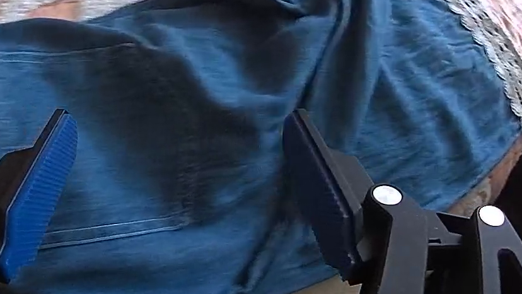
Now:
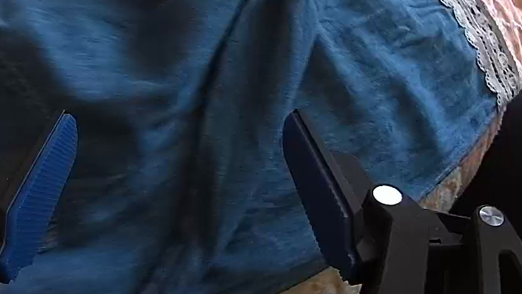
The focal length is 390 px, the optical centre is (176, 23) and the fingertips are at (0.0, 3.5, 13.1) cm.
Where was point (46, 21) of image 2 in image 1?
[188, 48]
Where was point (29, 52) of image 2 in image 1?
[179, 70]
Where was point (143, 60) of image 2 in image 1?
[259, 80]
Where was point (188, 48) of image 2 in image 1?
[295, 71]
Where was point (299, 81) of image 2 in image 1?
[369, 99]
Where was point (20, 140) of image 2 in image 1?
[165, 139]
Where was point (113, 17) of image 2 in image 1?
[233, 47]
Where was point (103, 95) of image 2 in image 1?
[236, 104]
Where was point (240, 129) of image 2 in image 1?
[328, 134]
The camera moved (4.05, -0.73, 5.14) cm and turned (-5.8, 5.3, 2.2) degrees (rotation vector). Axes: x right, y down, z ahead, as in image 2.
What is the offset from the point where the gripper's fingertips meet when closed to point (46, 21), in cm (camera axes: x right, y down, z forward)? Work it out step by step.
Same point in image 1: (188, 48)
Lens distortion: small
With the camera's turn undone = (188, 48) rotated by (5.8, -5.3, -2.2) degrees = (152, 9)
Disparity in x = 152 - 46 = 106 px
Pixels from centre = 152 - 176 = -24 px
Depth = (focal length * move right - pixels from centre * move ahead) / disparity = (390 * 4.05 - (-24) * 5.14) / 106 = (1579.5 - (-123.36)) / 106 = 1702.86 / 106 = 16.1 cm
Right of the camera: about -5.6 cm
Down from the camera: about -0.1 cm
From the fingertips = (right, down, depth) - fingertips = (-5.6, -0.1, 16.1) - (0.0, 3.5, 13.1) = (-5.6, -3.6, 3.0) cm
Between the fingers? no
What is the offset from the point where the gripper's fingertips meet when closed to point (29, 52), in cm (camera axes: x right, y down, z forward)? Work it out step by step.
Same point in image 1: (179, 70)
Lens distortion: small
With the camera's turn undone = (179, 70) rotated by (5.8, -5.3, -2.2) degrees = (144, 31)
Disparity in x = 144 - 29 = 115 px
Pixels from centre = 144 - 176 = -32 px
Depth = (focal length * move right - pixels from centre * move ahead) / disparity = (390 * 4.05 - (-32) * 5.14) / 115 = (1579.5 - (-164.48)) / 115 = 1743.98 / 115 = 15.2 cm
Right of the camera: about -6.0 cm
Down from the camera: about 1.2 cm
From the fingertips = (right, down, depth) - fingertips = (-6.0, 1.2, 15.2) - (0.0, 3.5, 13.1) = (-6.0, -2.3, 2.1) cm
Between the fingers? no
